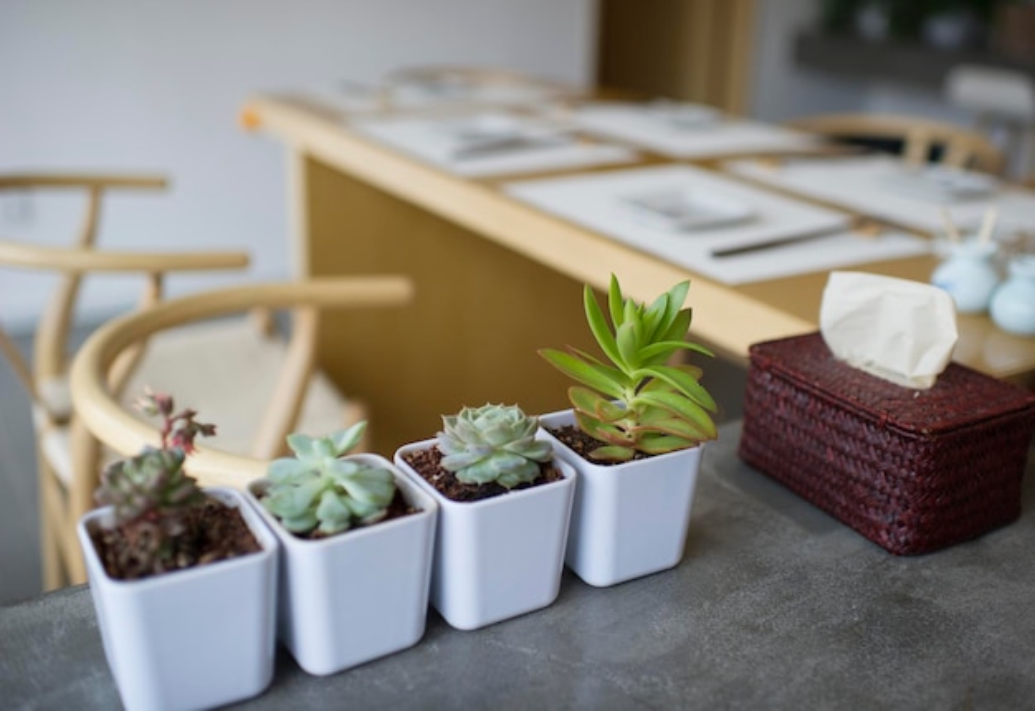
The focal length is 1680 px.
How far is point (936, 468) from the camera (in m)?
1.43
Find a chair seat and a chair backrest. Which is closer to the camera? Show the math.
Chair seat: pixel (233, 381), depth: about 240.4 cm
Chair backrest: pixel (197, 310), depth: about 195.8 cm
Depths: 195.8 < 240.4
Answer: chair backrest
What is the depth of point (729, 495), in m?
1.54
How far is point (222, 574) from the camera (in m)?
1.24
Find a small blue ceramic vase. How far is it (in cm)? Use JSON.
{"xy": [968, 276], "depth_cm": 176.8}
